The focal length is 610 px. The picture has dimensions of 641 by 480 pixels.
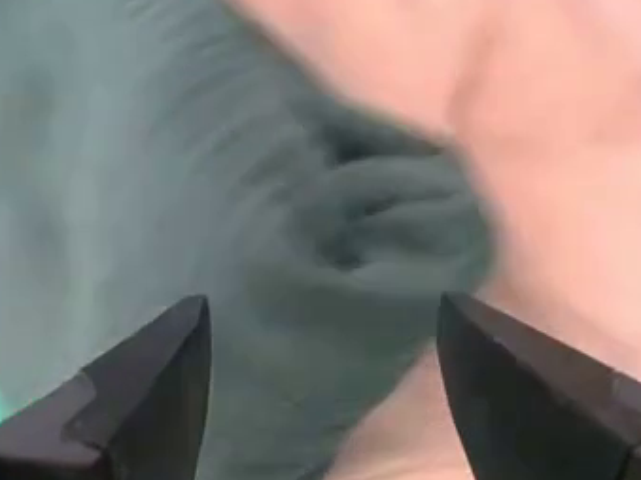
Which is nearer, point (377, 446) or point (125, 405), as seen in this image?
point (125, 405)

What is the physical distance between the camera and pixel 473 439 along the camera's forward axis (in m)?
0.095

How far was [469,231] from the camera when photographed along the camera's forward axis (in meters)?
0.189

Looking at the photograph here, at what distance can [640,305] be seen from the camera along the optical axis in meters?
0.189

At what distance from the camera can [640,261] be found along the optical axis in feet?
0.614

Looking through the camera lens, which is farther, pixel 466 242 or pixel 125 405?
pixel 466 242

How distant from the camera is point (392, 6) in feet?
0.683

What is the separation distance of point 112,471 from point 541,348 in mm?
58

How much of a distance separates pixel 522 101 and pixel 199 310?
0.139 m

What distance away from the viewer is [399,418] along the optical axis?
220 mm

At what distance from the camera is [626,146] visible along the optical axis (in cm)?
18.4

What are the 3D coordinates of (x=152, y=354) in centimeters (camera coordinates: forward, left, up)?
(7.7, 2.1, -1.5)

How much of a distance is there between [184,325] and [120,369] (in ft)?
0.050

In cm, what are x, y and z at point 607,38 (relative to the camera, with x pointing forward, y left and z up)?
(18.2, -8.3, 5.8)

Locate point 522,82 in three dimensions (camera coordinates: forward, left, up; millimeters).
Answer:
(192, -62, 49)

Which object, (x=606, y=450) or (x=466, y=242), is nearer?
(x=606, y=450)

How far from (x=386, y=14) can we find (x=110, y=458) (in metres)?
0.187

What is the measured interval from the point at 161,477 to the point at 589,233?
0.158m

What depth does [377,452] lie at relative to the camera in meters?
0.225

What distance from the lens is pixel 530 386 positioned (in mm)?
79
